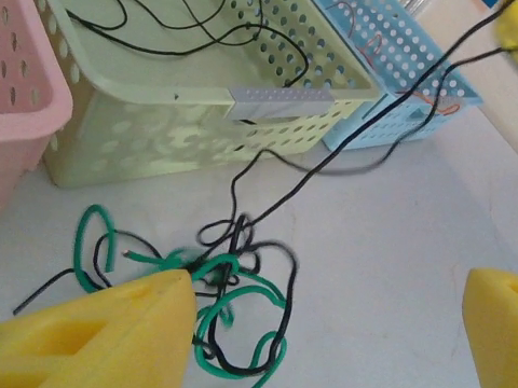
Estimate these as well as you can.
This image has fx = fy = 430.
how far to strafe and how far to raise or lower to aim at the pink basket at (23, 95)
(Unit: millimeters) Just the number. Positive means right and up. (-116, +16)
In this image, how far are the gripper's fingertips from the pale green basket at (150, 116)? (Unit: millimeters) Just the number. 129
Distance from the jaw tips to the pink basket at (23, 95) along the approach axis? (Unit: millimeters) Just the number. 80
